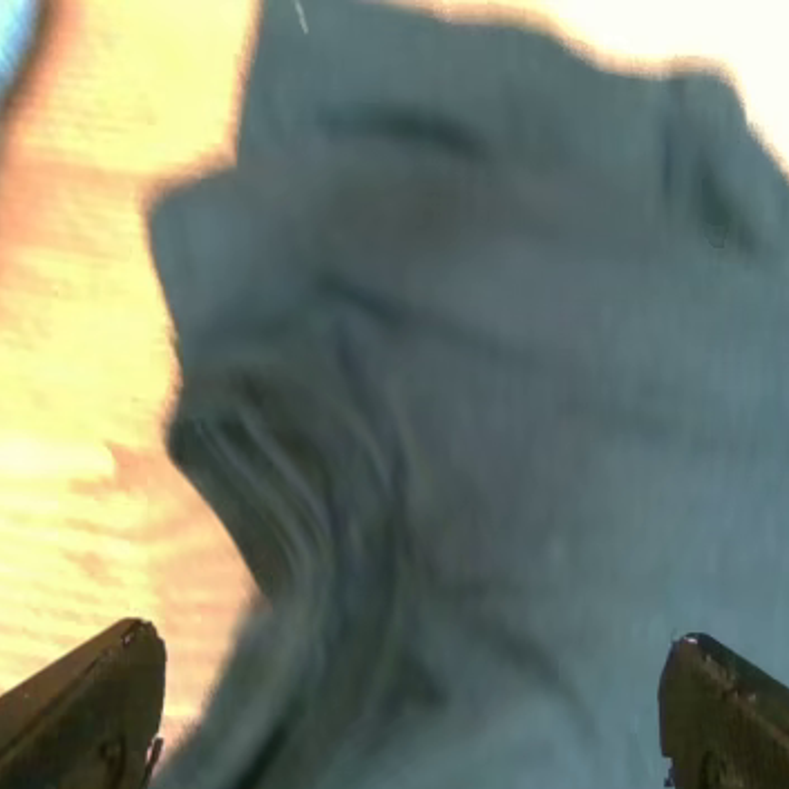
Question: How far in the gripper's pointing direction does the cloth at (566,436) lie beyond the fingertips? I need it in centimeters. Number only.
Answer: 12.0

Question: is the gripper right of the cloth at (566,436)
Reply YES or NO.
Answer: NO

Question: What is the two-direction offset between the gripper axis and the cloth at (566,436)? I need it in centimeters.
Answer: 4.5 right, 3.2 down

